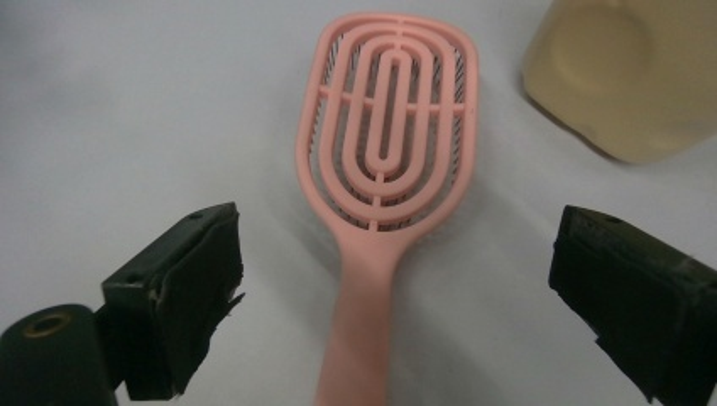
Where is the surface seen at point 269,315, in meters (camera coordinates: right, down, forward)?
(-0.038, 0.049, 0.161)

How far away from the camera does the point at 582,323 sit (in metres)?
0.158

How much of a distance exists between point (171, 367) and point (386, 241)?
9.4 cm

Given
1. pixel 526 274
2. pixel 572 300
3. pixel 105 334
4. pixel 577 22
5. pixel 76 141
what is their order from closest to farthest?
pixel 105 334 → pixel 572 300 → pixel 577 22 → pixel 526 274 → pixel 76 141

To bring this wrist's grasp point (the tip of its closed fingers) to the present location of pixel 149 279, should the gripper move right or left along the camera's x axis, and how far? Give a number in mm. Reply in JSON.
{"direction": "left", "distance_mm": 44}

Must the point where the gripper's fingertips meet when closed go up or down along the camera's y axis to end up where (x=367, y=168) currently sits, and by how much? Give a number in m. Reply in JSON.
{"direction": "up", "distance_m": 0.023}

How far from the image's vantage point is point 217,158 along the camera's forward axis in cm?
18.6

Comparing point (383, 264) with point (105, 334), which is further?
point (383, 264)

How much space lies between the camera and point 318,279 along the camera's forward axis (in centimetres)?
16.6

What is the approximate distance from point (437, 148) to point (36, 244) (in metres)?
0.190

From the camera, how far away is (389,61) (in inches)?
6.48

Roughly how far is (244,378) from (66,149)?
149 mm

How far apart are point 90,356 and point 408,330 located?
0.126 metres

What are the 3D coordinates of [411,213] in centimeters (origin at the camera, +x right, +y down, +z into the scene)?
(2.2, 0.4, 14.7)

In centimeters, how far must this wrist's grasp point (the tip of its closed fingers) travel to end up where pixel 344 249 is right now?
3.8

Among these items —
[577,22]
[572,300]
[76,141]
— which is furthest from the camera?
[76,141]

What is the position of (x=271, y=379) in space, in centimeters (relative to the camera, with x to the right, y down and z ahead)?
(-3.6, 7.4, 15.3)

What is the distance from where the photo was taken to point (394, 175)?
0.156 m

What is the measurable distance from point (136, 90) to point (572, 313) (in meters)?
0.245

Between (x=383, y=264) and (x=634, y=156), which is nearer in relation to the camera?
(x=383, y=264)

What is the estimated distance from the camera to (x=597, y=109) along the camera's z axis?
0.162 m

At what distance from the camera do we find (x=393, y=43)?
0.169 metres

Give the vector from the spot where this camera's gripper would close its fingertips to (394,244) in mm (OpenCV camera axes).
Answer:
(6, 8, 33)

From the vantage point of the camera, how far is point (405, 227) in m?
0.151

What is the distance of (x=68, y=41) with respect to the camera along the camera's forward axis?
21.1 centimetres

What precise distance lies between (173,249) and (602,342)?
8.9 centimetres
